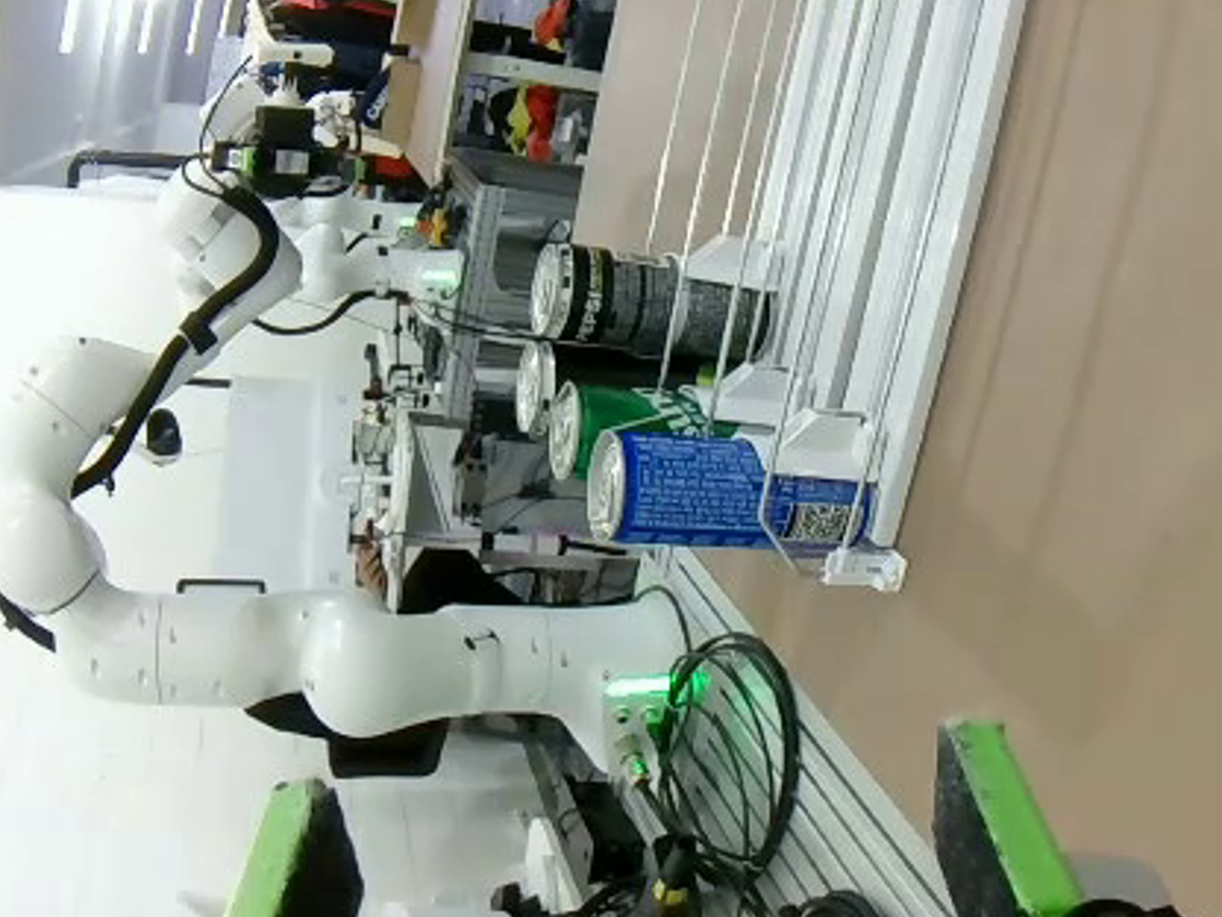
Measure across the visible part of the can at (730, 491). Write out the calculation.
Actual size: about 13.9 cm
Opposite edges: (588, 484), (872, 498)
Apparent size = sqrt((872 - 588)^2 + (498 - 484)^2) = 284 px
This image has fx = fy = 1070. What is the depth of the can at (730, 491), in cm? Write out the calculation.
Distance = focal length * actual size / apparent size = 1070 * 13.9 / 284 = 52.4 cm
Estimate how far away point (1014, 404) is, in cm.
44.6
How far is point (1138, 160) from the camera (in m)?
0.380
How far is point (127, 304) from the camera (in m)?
3.616
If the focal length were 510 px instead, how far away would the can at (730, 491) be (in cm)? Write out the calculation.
Distance = focal length * actual size / apparent size = 510 * 13.9 / 284 = 25.0 cm
